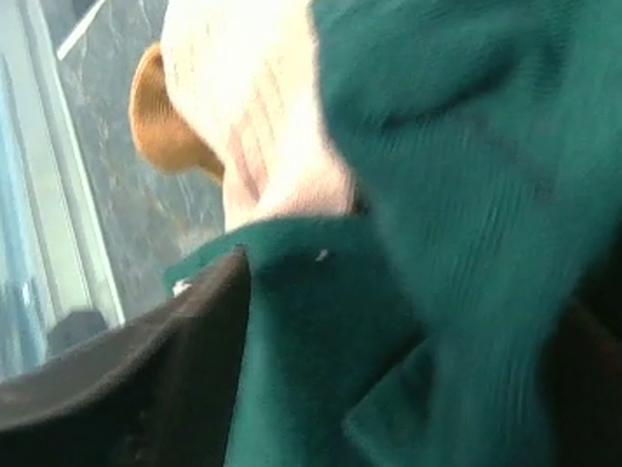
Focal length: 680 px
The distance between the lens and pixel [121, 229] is 30 cm.
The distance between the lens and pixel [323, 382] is 15 cm.
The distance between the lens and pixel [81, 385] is 9 cm.
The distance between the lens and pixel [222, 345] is 13 cm.
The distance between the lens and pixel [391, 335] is 15 cm.
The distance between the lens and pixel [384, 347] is 15 cm.
